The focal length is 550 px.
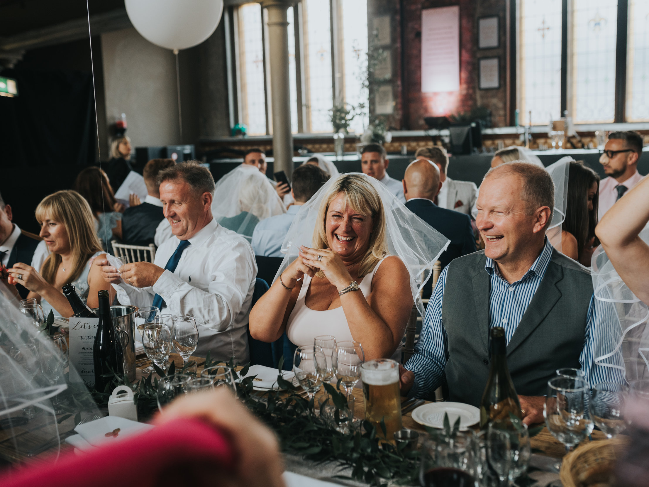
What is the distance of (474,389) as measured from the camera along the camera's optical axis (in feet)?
5.84

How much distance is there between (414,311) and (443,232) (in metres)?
1.38

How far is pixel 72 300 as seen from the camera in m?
2.13

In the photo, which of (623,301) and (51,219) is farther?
(51,219)

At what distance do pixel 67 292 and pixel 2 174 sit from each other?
1.19 m

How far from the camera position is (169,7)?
3.77m

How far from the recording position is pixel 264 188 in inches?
197

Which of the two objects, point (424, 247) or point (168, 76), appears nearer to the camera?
point (424, 247)

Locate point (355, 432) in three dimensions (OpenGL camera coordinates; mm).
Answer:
(72, -438, -1261)

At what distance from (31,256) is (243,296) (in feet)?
3.83

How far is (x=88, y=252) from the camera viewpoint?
276 centimetres

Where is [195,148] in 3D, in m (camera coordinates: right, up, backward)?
(-2.98, 2.20, -12.73)

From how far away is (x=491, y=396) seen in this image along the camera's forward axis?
50.7 inches

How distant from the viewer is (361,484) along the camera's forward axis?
1124mm

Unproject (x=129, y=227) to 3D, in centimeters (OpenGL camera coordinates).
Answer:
(-164, 13, -463)

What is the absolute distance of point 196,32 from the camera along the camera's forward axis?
13.6ft

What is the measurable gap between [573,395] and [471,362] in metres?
0.67

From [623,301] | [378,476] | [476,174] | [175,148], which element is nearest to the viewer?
[378,476]

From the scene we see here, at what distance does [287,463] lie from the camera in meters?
1.22

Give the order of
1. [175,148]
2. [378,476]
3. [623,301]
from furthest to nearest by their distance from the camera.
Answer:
[175,148]
[623,301]
[378,476]

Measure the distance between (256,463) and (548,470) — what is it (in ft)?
3.16

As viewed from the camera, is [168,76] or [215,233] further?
[168,76]

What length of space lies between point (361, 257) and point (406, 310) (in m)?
0.32
